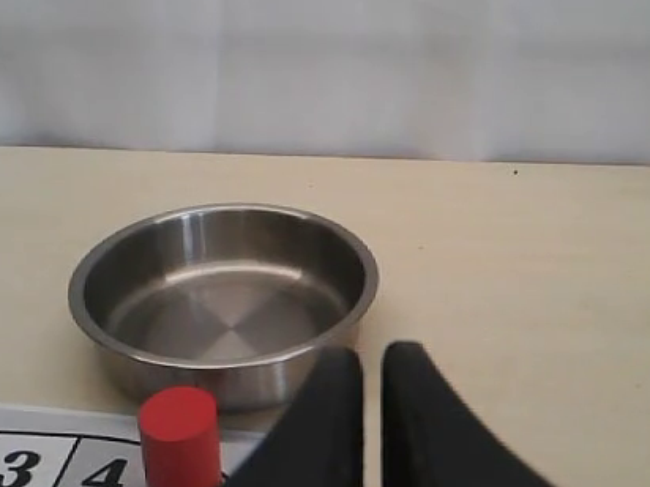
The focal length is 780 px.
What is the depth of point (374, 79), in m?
0.686
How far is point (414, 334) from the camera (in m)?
0.484
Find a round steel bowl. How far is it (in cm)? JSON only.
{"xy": [221, 300], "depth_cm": 50.9}
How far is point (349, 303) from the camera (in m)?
0.484
